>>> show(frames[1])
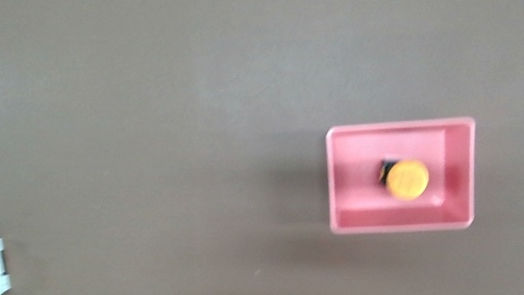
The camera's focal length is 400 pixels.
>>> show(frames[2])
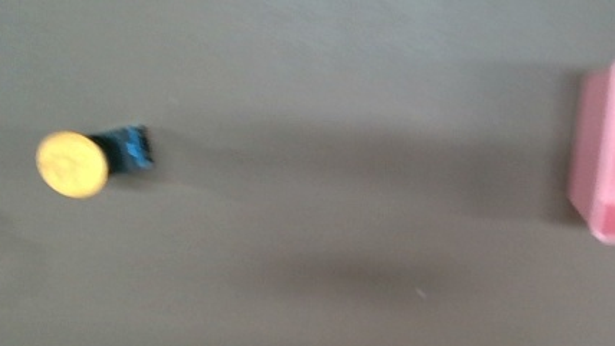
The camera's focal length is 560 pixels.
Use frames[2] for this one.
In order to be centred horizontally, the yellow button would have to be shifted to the right.
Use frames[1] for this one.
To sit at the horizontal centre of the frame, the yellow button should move left.
